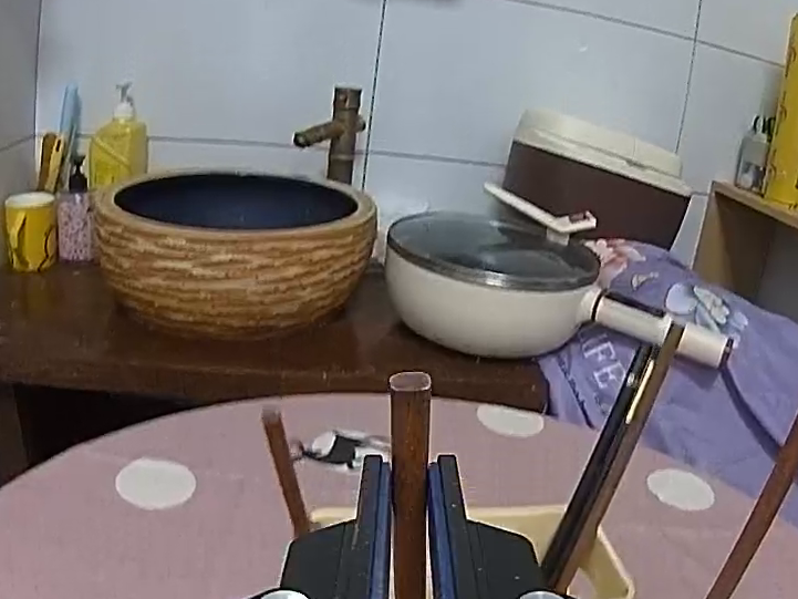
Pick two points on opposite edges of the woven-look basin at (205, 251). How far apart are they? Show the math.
Physical size ~ 34.3 cm
Edges: (97, 254), (371, 254)
Size in the image = 371 - 97 = 274 px
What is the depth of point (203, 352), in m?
0.774
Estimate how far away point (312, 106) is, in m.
1.106
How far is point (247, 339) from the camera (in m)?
0.807
